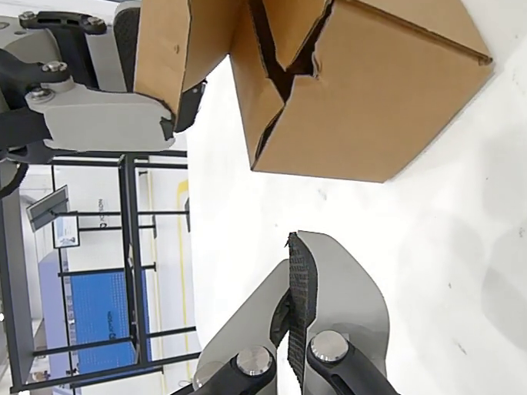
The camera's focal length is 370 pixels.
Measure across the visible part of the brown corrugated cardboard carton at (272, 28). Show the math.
True size: about 13.1 cm
Endpoints: (141, 17), (485, 46)
Size in the image = sqrt((485 - 141)^2 + (46 - 17)^2) = 345 px
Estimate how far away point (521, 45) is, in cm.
14.0
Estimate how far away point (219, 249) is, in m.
0.504
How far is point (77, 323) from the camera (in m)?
3.666
